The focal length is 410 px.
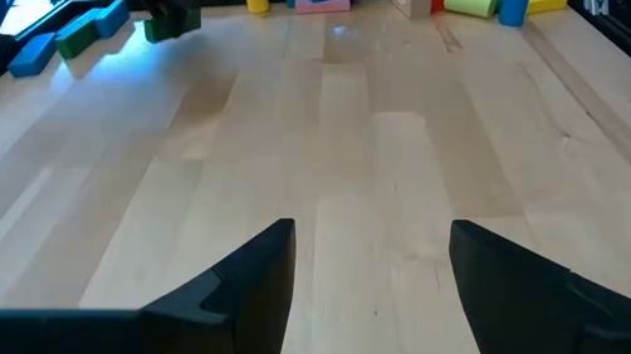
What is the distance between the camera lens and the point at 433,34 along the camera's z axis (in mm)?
476

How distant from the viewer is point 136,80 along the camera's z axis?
442mm

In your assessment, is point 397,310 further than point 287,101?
No

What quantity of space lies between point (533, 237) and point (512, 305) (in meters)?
0.203

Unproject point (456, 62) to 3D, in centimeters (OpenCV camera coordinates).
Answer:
(14.9, -12.2, 42.3)

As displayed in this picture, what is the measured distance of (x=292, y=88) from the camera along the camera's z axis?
40.5cm

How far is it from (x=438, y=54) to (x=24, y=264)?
41.1 centimetres

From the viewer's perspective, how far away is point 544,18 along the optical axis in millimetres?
491

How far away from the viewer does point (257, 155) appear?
1.090 ft

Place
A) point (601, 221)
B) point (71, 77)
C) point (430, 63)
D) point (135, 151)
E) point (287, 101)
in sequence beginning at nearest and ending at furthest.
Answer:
point (601, 221), point (135, 151), point (287, 101), point (430, 63), point (71, 77)

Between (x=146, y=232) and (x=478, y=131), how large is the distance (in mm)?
267

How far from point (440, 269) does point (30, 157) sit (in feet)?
1.133

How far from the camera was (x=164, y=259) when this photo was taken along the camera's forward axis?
261 millimetres

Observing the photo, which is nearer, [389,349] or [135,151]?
[389,349]

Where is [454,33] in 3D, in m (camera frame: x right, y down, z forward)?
(0.165, -0.171, 0.475)

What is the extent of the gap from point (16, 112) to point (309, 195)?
0.329 meters

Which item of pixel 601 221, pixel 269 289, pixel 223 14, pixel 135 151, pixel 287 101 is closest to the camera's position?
pixel 269 289

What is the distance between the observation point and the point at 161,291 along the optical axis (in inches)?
9.59

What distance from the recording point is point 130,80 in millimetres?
443

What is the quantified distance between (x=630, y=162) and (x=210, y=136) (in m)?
0.332

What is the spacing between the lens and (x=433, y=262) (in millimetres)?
244

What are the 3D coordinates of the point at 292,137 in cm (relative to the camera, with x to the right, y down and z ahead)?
(-2.0, -3.4, 34.6)
